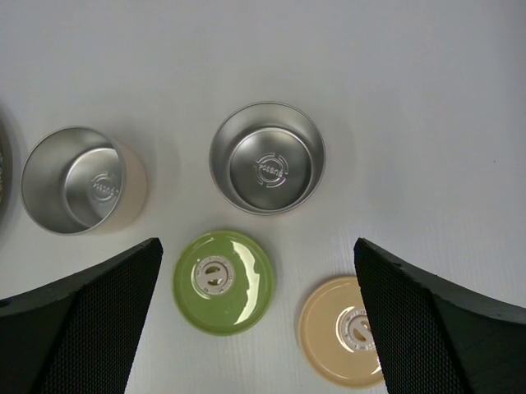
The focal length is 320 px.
Query: Which direction should a lid resting on the green lid seen at (223, 275) be shifted in the image to cover the tan lid seen at (337, 342) instead, right or left? Return JSON.
Result: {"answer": "right"}
Query: Which of the tan lid seen at (337, 342) or the green lid seen at (223, 275) has the larger y coordinate if y increases upward in the image? Return JSON.
Result: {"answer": "the green lid"}
Query: If this photo were rotated 90 degrees counterclockwise, would the green lid seen at (223, 275) be below or above the tan lid seen at (337, 342)? Return JSON.
Result: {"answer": "below"}
